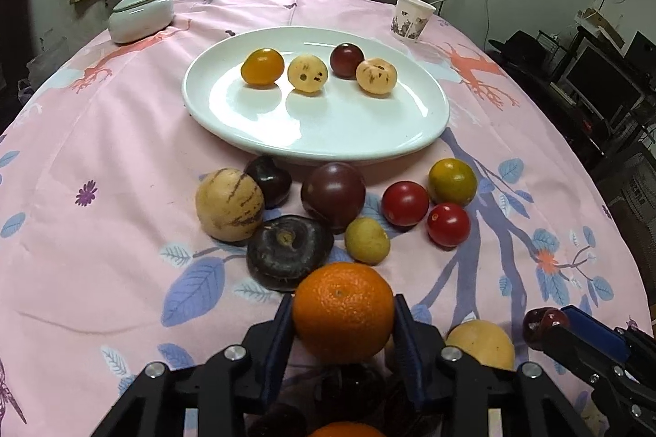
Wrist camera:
Which is closer to where the photo was taken from, the dark purple plum or the white oval plate? dark purple plum
which is deeper the paper cup or the striped melon paper cup
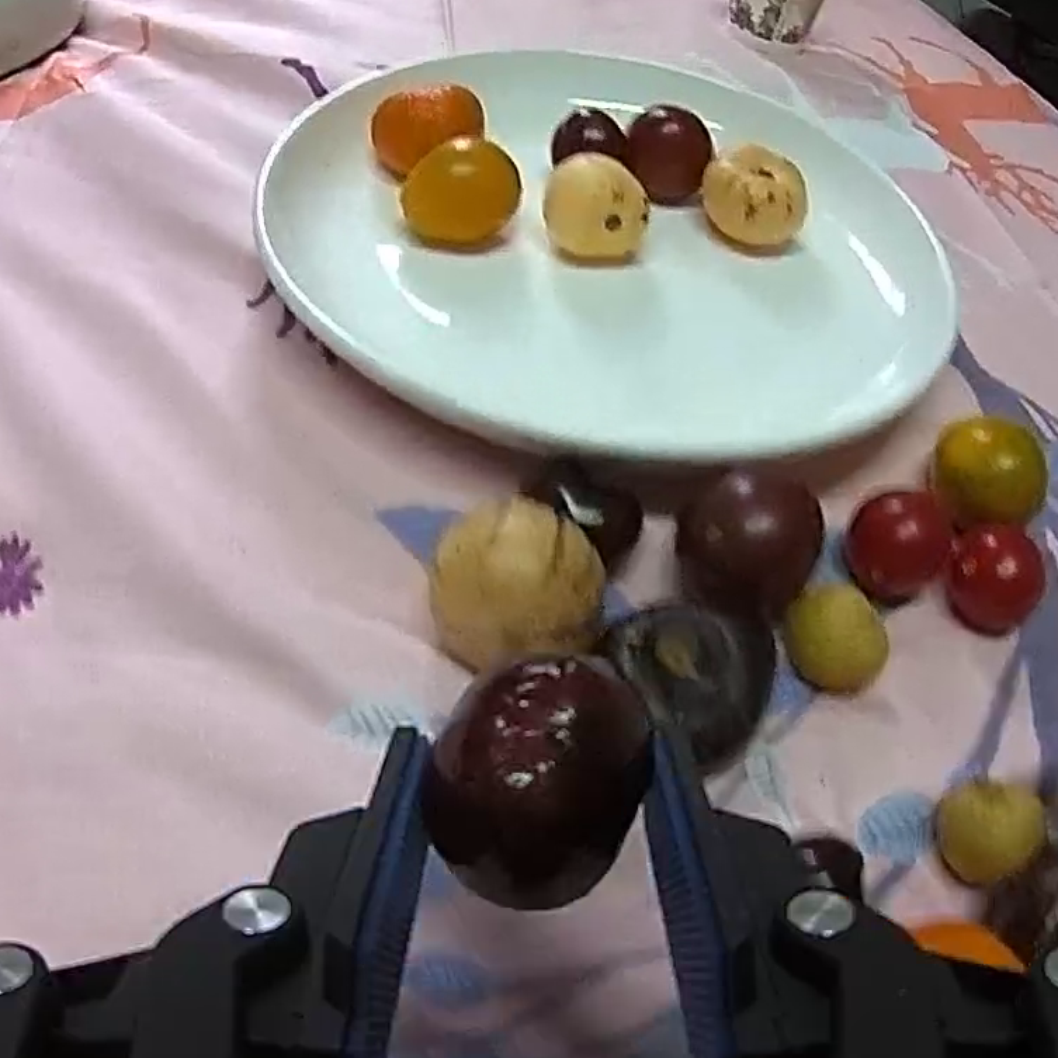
Which is closer to where the photo was taken from, the dark red plum or the white oval plate? dark red plum
